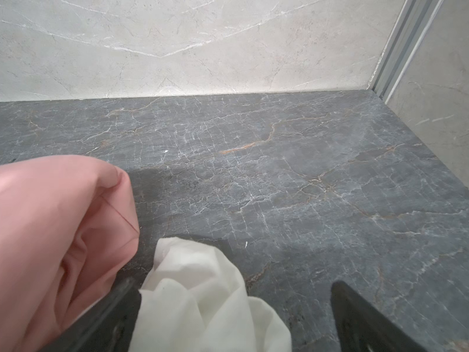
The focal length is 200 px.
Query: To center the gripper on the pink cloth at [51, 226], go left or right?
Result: Left, no doubt.
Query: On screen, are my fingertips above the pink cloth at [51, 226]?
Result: No.
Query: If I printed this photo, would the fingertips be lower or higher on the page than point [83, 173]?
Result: In the photo, the fingertips appear lower than point [83, 173].
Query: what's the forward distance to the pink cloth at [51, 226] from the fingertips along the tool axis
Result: Roughly 1.0cm ahead of the tips.
